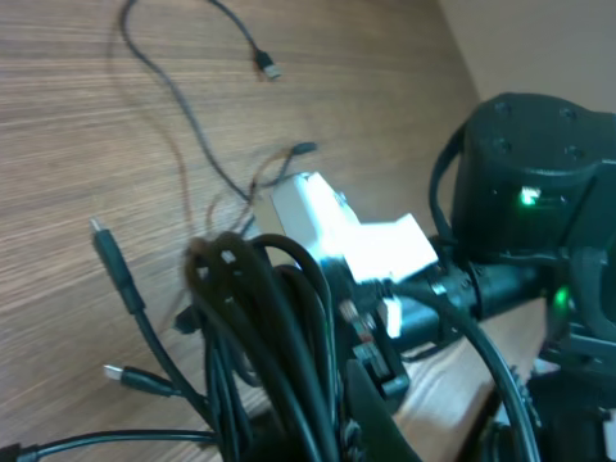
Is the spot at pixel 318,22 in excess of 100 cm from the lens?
No
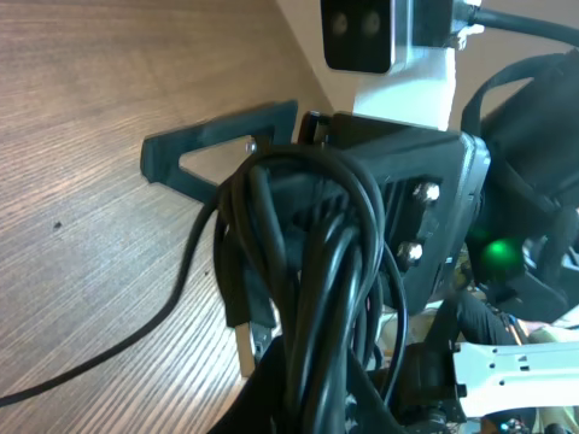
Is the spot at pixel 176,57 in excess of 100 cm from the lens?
No
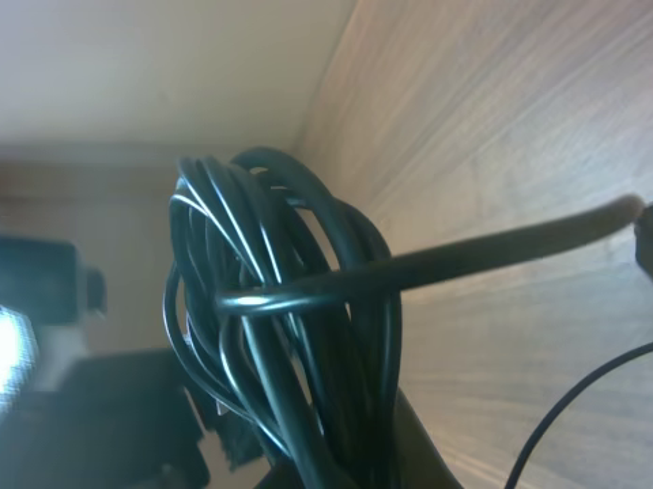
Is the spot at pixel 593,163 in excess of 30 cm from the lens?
No
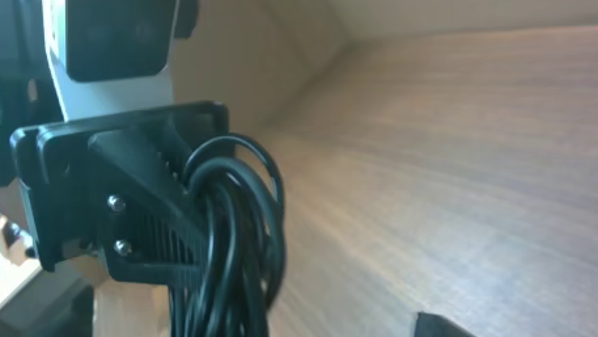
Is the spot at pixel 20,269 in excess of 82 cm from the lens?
Yes
